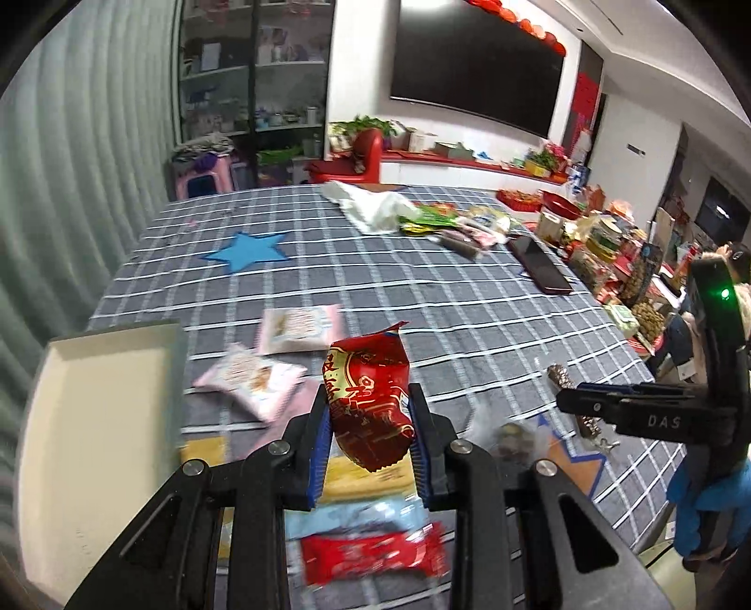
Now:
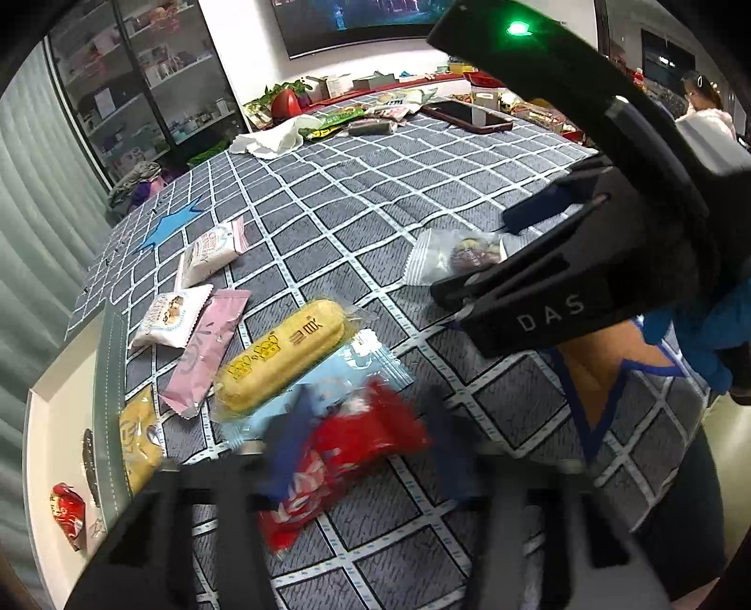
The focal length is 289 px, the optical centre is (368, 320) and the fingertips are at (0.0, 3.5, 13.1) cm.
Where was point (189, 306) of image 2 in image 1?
[277, 385]
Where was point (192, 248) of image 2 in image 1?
[284, 313]
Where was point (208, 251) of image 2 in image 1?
[304, 332]
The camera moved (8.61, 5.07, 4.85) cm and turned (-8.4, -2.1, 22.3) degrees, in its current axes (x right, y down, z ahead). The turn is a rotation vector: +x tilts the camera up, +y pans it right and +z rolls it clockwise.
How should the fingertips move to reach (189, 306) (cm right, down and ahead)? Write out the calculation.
In image 1: (277, 385)
Lens distortion: too large to triangulate
Estimated depth ≈ 18.2 cm
Right of the camera ≈ -13.1 cm
Down from the camera ≈ -1.0 cm
From the fingertips = (right, down, depth) − fingertips = (-13.1, -1.0, 18.2) − (0.0, 3.5, 13.1) = (-13.1, -4.5, 5.1) cm
Between the fingers? no
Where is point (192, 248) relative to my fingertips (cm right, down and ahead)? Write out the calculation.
In image 1: (284, 313)
Lens distortion: too large to triangulate
Estimated depth ≈ 22.1 cm
Right of the camera ≈ -16.0 cm
Down from the camera ≈ -6.5 cm
From the fingertips = (right, down, depth) − fingertips = (-16.0, -6.5, 22.1) − (0.0, 3.5, 13.1) = (-16.0, -10.0, 9.0) cm
Between the fingers? no
